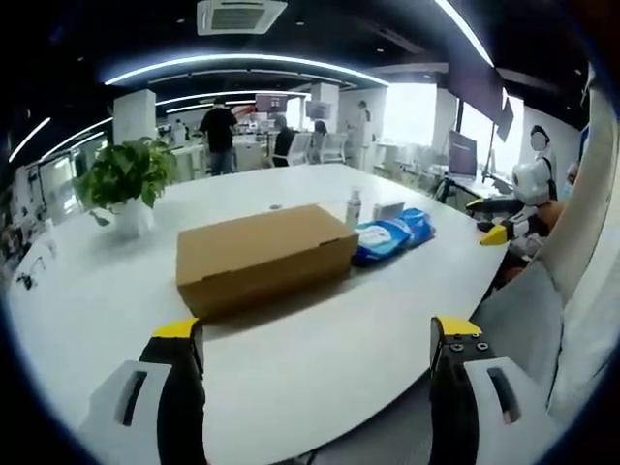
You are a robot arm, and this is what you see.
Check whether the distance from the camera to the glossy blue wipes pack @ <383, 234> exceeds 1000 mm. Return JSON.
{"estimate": false}
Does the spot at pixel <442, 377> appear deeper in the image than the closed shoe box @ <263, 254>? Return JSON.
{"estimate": false}
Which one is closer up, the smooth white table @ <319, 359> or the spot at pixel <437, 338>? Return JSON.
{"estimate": "spot at pixel <437, 338>"}
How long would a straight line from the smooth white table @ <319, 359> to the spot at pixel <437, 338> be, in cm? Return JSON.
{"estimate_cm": 19.5}
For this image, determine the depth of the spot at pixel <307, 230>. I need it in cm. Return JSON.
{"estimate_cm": 34.8}
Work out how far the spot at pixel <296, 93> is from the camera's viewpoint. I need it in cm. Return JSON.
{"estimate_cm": 544.3}
